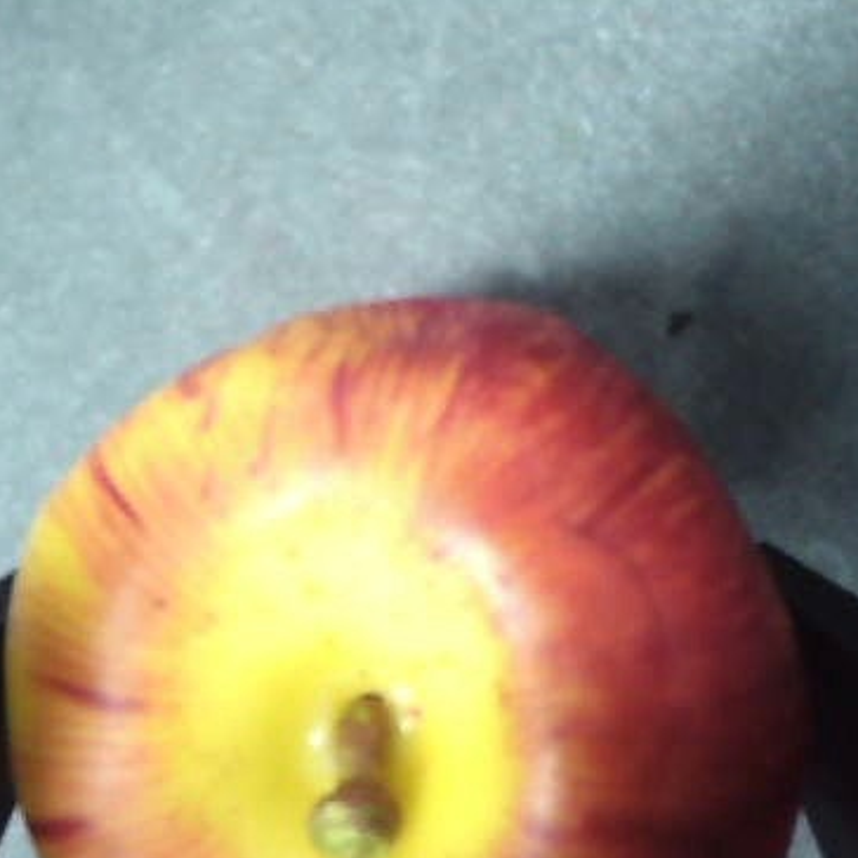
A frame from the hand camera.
(1) Is the apple located at (401, 606) inside 10 cm of the manipulator's finger tips?
[A] Yes
[B] No
Solution: A
